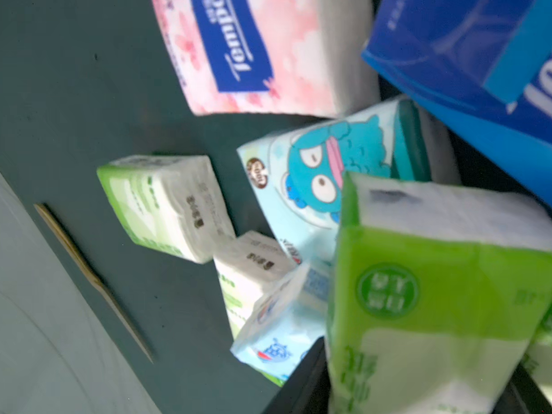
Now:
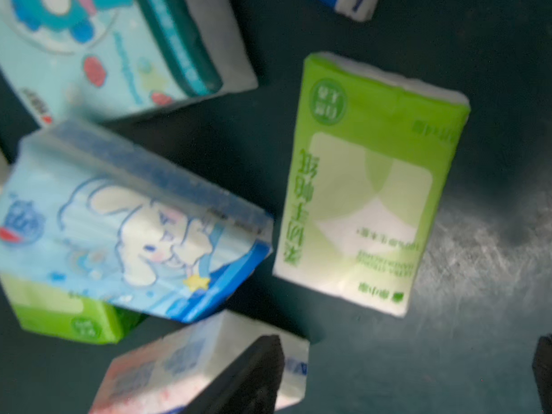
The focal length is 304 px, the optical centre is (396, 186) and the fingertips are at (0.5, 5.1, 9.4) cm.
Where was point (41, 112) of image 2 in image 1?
[292, 254]
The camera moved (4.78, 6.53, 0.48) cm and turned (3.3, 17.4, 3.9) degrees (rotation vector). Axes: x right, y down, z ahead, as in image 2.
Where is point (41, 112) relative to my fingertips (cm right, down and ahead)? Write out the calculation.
In image 1: (292, 254)
Lens distortion: small
Corrected for the turn = (292, 254) rotated by (-3.3, -17.4, -3.9) degrees = (177, 298)
Shift in y = 298 - 112 = 186 px
Pixels from centre = 298 - 186 = 112 px
Depth = (focal length * move down - pixels from centre * move ahead) / shift = (304 * 6.53 - 112 * 0.48) / 186 = (1985.12 - 53.76) / 186 = 1931.36 / 186 = 10.4 cm
Right of the camera = (x - centre x) * depth / focal length = (41 - 396) * 10.4 / 304 = -12.1 cm
Down from the camera = (y - centre y) * depth / focal length = (112 - 186) * 10.4 / 304 = -2.5 cm
From the fingertips = (right, down, depth) - fingertips = (-12.1, -2.5, 10.4) - (0.5, 5.1, 9.4) = (-12.6, -7.6, 1.0) cm
Is that point where the fingertips would close? no
